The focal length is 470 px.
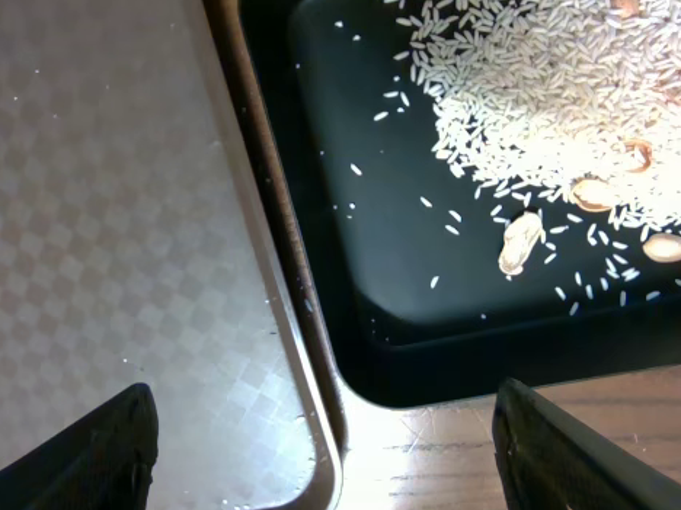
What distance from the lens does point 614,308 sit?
8.45 inches

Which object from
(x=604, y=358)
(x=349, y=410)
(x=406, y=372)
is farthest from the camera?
(x=349, y=410)

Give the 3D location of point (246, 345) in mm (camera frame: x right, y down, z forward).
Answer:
(-48, 45, 237)

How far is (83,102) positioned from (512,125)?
0.653 ft

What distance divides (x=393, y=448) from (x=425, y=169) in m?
0.140

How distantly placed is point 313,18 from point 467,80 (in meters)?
0.072

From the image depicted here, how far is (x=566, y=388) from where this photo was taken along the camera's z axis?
0.226m

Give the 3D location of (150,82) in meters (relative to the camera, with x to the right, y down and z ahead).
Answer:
(-0.089, -0.081, 0.215)

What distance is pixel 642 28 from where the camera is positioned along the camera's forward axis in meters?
0.189

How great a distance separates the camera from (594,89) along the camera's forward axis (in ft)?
0.640

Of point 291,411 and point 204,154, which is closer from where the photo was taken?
point 204,154

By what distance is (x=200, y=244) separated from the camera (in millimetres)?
229

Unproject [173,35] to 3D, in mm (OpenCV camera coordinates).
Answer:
(-76, -100, 210)

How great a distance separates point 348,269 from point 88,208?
0.135 meters

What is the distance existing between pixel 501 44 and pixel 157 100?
154 millimetres

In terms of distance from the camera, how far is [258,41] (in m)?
0.204

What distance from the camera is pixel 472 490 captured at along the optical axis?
0.242 meters

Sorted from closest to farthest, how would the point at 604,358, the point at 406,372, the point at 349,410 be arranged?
the point at 604,358
the point at 406,372
the point at 349,410

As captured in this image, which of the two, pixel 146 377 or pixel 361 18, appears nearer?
pixel 361 18

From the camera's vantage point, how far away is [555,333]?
0.214 metres

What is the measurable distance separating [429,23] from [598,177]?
0.096 m

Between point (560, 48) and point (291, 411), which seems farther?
point (291, 411)

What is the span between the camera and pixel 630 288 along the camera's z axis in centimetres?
21.2
